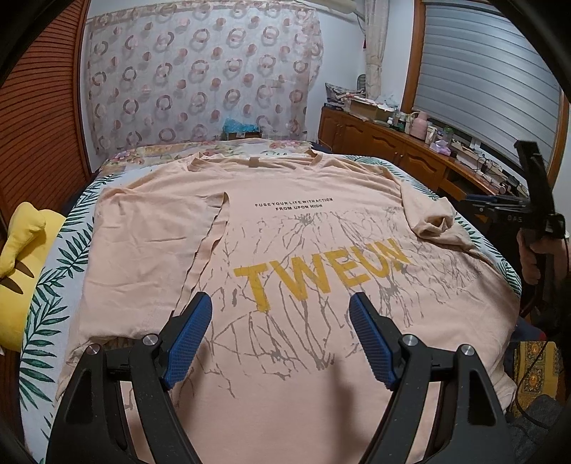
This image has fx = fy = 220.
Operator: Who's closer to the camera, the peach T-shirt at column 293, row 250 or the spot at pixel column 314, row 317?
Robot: The spot at pixel column 314, row 317.
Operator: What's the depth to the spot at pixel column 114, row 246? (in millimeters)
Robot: 176 mm.
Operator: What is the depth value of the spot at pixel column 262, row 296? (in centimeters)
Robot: 16.5 cm.
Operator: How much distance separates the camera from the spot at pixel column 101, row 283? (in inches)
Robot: 5.6 in.
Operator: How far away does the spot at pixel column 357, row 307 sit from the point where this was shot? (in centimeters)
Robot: 10.0 cm.
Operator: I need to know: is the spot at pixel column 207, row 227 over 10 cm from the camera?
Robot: Yes.
